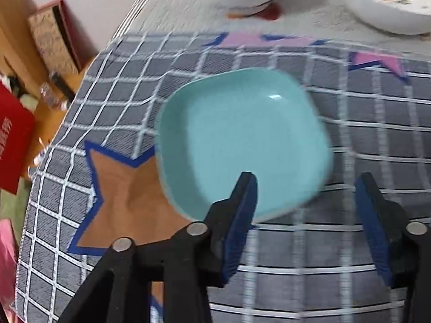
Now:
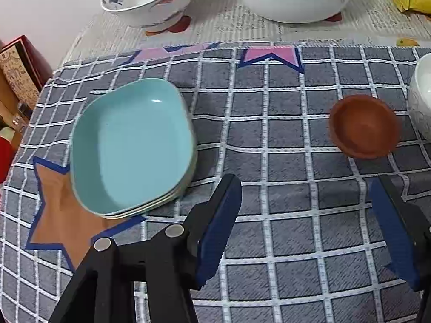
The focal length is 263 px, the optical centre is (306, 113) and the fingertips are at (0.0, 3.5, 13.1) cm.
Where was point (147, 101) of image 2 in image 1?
[261, 93]
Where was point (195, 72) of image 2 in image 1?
[304, 67]
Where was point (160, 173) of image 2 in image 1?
[278, 175]
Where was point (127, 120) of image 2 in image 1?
[230, 111]
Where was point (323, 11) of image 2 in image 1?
[423, 26]
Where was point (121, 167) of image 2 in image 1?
[225, 166]
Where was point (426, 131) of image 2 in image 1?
out of view
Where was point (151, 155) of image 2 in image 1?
[266, 155]
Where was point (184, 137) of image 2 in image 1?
[312, 139]
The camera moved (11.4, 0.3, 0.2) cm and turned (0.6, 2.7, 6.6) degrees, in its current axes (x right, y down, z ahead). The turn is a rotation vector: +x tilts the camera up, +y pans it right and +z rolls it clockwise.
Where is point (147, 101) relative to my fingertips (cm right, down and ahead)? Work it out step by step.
Match in image 1: (261, 93)
Lens distortion: too large to triangulate
Estimated depth ≈ 25.7 cm
Right of the camera ≈ -17.9 cm
Down from the camera ≈ -1.3 cm
From the fingertips = (right, down, depth) - fingertips = (-17.9, -1.3, 25.7) - (0.0, 3.5, 13.1) = (-17.9, -4.8, 12.6) cm
Is that point where the fingertips would close? no
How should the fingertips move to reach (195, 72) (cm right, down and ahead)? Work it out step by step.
Match in image 1: (304, 67)
Lens distortion: too large to triangulate
Estimated depth ≈ 29.8 cm
Right of the camera ≈ -13.6 cm
Down from the camera ≈ -5.0 cm
From the fingertips = (right, down, depth) - fingertips = (-13.6, -5.0, 29.8) - (0.0, 3.5, 13.1) = (-13.6, -8.5, 16.7) cm
Is that point where the fingertips would close? no
